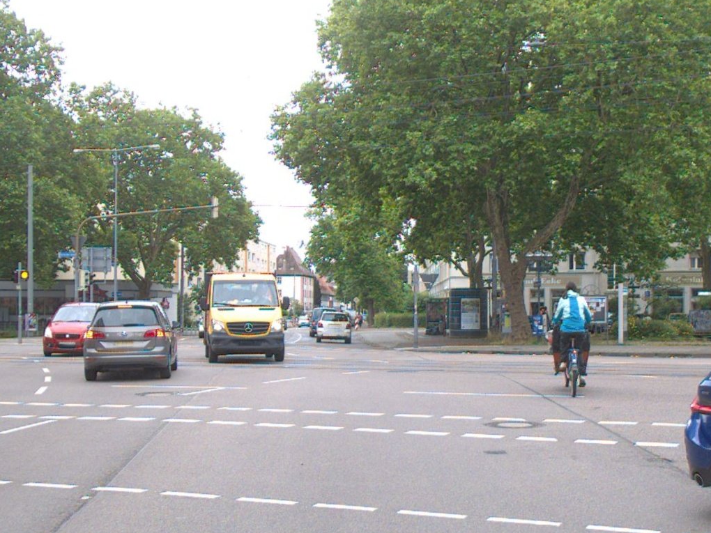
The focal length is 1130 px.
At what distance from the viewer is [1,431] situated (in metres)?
14.6

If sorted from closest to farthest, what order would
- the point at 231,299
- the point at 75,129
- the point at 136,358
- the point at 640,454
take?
1. the point at 640,454
2. the point at 136,358
3. the point at 231,299
4. the point at 75,129

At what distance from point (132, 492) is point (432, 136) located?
36528 mm

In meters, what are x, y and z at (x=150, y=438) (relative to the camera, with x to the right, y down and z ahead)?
(-2.39, 1.92, 13.11)

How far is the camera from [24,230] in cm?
6489

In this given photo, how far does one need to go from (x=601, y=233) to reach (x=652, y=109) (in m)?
18.1

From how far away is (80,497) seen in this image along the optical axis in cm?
922

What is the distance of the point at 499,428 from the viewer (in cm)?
1393

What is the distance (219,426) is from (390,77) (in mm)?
33062

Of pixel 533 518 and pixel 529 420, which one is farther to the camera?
pixel 529 420

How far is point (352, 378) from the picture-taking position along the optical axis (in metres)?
22.7

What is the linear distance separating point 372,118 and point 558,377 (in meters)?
27.5

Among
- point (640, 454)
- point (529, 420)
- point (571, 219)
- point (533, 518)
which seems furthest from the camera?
point (571, 219)

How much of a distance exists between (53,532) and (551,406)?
399 inches

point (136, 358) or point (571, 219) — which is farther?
point (571, 219)

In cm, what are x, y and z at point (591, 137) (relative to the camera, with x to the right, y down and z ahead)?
(962, -500, 4603)

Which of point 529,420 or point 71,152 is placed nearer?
point 529,420

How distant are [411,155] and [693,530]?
3755cm

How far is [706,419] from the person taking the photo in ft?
26.9

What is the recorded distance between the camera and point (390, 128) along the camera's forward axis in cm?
4635

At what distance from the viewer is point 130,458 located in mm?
11507

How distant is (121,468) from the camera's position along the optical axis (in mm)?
10819

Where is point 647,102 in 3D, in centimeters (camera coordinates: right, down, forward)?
(1134, -606, 4386)
